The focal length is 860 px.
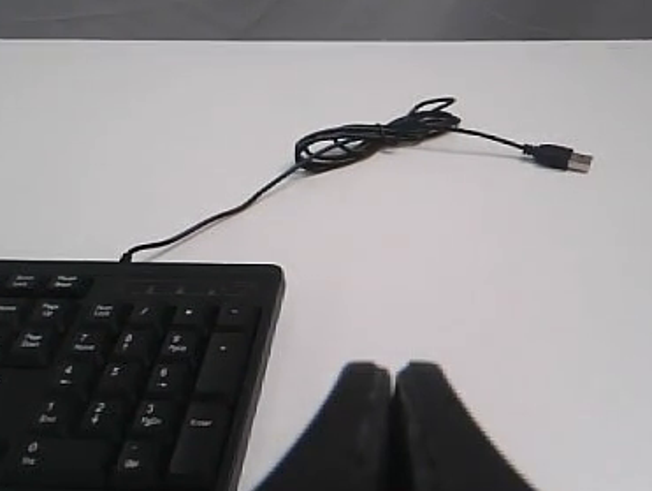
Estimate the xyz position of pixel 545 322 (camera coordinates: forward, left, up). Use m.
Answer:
(0.401, -0.103, -0.036)

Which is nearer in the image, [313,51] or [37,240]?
[37,240]

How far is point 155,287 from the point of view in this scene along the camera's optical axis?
1.301 ft

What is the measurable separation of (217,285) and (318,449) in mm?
311

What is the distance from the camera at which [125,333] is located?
0.37m

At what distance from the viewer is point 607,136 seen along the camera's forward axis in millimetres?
548

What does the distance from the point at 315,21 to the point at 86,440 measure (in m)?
0.89

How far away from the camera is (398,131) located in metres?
0.55

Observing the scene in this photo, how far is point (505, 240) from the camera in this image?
0.46 m

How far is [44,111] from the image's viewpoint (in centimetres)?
60.5

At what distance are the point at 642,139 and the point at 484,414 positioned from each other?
26.8 cm

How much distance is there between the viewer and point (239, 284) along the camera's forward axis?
1.305 ft

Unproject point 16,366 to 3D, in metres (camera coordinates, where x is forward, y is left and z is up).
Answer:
(0.358, 0.123, -0.048)

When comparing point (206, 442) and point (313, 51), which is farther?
point (313, 51)

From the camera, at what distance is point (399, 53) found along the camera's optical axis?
0.67m

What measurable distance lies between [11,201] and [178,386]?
220 mm

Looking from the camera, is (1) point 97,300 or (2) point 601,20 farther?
(2) point 601,20

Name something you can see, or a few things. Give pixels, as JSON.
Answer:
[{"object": "coiled cable", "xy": [362, 143]}]
